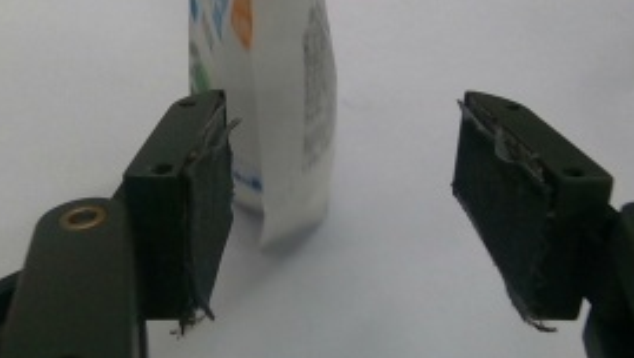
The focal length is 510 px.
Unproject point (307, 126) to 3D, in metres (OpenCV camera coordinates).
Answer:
(-0.003, -0.016, 0.154)

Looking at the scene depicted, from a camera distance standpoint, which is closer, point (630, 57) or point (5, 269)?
point (5, 269)

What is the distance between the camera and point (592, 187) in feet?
0.255

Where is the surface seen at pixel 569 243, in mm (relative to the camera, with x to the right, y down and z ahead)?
(40, 10, 82)

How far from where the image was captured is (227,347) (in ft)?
0.595

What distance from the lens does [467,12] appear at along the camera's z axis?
32.5 centimetres

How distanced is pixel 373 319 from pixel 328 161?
0.203 feet

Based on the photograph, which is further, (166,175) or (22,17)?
(22,17)

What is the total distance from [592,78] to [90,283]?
0.313 meters

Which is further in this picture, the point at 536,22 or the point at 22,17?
the point at 536,22

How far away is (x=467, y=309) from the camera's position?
20.2cm

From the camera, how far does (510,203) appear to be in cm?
9.2

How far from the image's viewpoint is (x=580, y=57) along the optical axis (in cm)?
31.2

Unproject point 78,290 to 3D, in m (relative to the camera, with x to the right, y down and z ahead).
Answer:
(-0.029, 0.013, 0.062)

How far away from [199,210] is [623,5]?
382 millimetres

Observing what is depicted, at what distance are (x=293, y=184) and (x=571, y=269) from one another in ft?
0.336

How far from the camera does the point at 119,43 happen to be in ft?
0.871

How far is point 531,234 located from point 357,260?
4.97 inches

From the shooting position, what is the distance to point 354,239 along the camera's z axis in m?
0.213

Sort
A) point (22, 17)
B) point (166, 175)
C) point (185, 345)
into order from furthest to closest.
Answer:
point (22, 17) → point (185, 345) → point (166, 175)

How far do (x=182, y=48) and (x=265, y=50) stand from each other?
158 millimetres

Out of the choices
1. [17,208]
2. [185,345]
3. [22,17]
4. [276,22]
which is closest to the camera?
[276,22]

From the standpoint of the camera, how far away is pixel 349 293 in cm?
19.9
